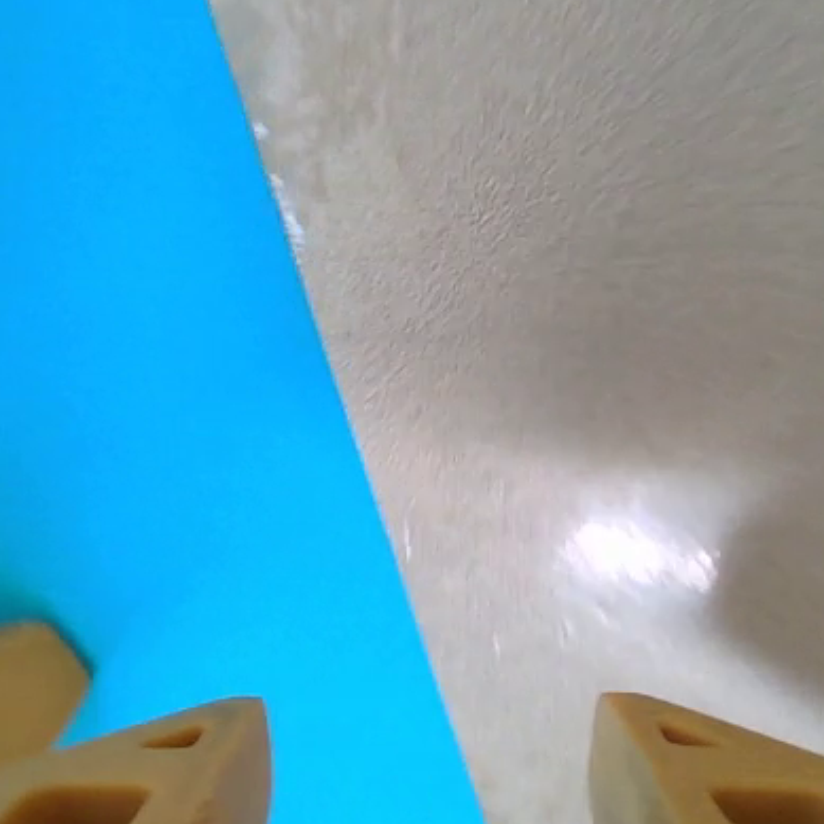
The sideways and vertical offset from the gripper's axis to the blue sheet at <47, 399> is 5.5 centimetres left and 2.3 centimetres up.
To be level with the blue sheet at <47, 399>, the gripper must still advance 3.9 centimetres.
